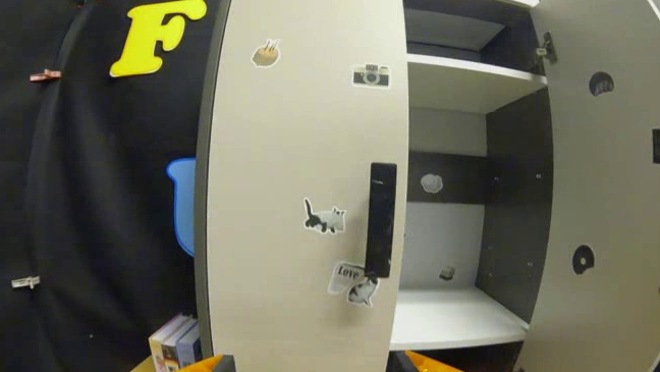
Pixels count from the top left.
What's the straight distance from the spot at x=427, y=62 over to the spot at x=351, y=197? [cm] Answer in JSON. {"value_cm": 25.6}
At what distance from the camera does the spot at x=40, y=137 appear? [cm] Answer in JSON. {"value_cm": 67.8}
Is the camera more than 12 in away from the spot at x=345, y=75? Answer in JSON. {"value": true}
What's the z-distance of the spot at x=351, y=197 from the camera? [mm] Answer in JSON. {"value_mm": 393}
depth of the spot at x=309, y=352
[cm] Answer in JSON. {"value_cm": 39.4}
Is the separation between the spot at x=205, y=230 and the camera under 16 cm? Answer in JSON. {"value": false}
